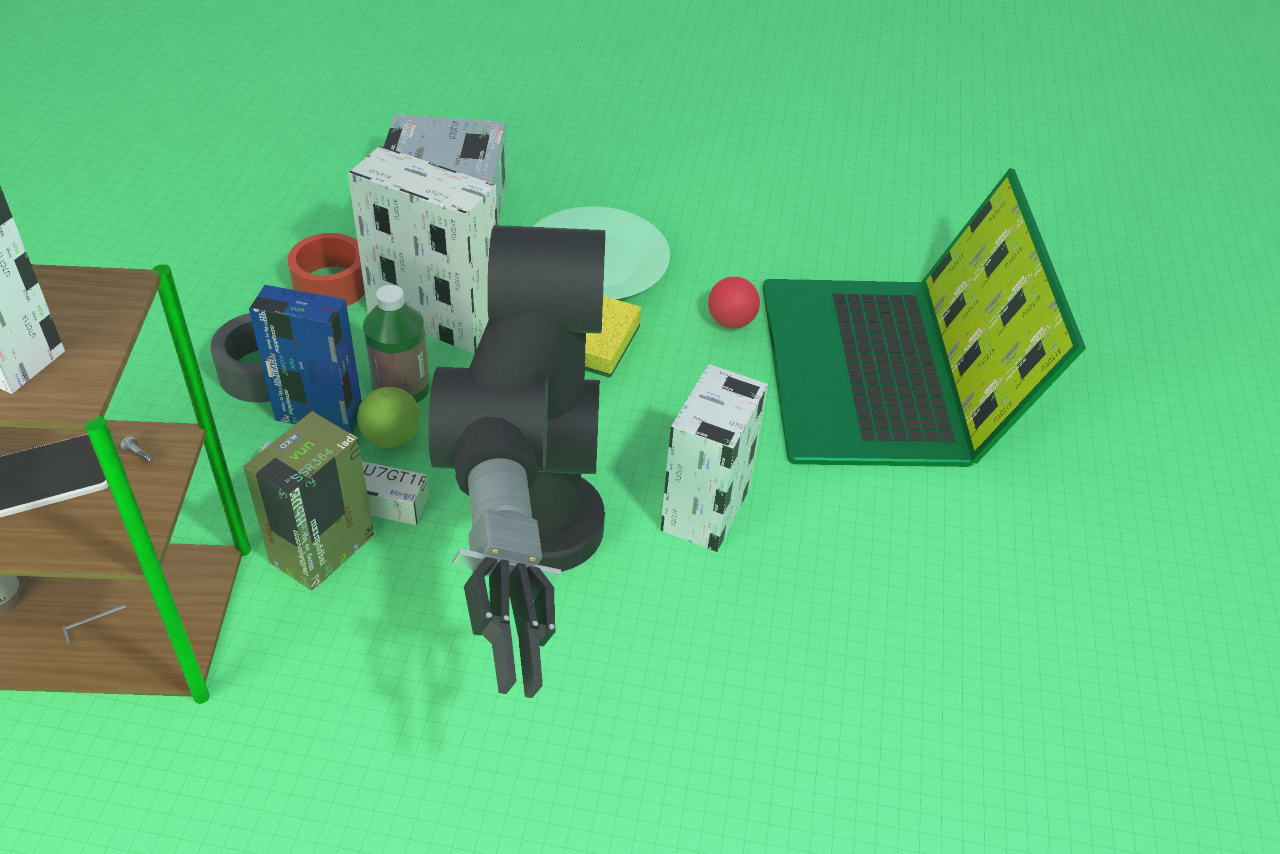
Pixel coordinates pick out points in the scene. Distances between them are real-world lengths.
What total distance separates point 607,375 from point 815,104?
0.715 m

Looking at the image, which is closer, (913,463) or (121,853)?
(121,853)

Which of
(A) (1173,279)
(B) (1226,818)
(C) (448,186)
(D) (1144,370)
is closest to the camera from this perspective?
(B) (1226,818)

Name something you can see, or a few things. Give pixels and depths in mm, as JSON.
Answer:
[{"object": "ball", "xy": [734, 302], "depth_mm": 1552}, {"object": "laptop", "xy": [924, 348], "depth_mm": 1574}]

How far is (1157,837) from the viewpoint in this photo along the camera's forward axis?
3.763 ft

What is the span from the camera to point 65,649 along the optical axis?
121.6cm

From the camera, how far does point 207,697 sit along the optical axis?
3.911ft

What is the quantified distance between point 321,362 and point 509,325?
33.7 cm

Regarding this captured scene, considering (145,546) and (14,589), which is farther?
(14,589)

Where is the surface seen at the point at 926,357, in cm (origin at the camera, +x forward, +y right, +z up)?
(156.3, 36.1, 8.7)

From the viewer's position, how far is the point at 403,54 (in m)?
2.019

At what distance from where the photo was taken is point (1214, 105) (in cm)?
203.8

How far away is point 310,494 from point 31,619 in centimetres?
31.6

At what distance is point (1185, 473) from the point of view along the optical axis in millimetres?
1466

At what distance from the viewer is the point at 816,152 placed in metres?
1.886

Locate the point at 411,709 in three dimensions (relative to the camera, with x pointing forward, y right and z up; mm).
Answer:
(1199, -221, -273)

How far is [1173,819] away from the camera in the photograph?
3.807 feet

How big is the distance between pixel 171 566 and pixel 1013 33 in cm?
166.2
